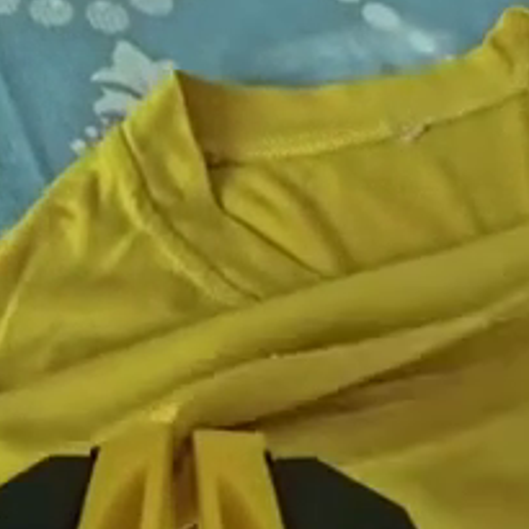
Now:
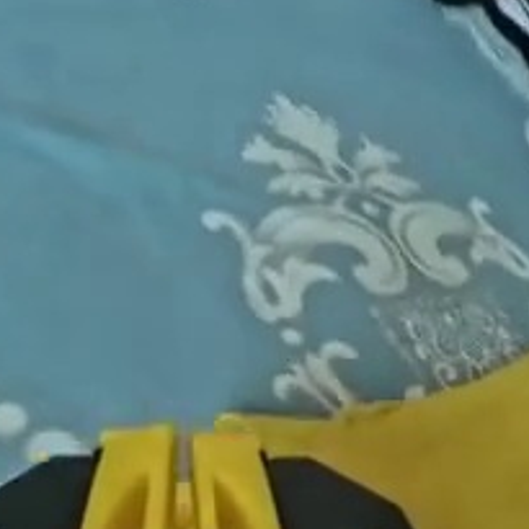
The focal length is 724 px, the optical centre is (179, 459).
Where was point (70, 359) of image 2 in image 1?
out of view
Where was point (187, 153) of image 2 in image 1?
out of view
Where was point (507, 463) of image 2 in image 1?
out of view
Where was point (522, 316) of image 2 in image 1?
out of view
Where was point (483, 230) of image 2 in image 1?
out of view
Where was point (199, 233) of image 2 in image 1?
out of view
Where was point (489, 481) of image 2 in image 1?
out of view
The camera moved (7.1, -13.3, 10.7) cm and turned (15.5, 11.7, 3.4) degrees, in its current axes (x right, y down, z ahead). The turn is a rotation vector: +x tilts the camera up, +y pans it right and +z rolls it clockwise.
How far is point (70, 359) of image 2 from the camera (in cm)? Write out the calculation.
In image 1: out of view, so can't triangulate
Estimated depth ≈ 31.0 cm
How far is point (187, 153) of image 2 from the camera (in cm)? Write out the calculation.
In image 1: out of view, so can't triangulate
Estimated depth ≈ 40.2 cm
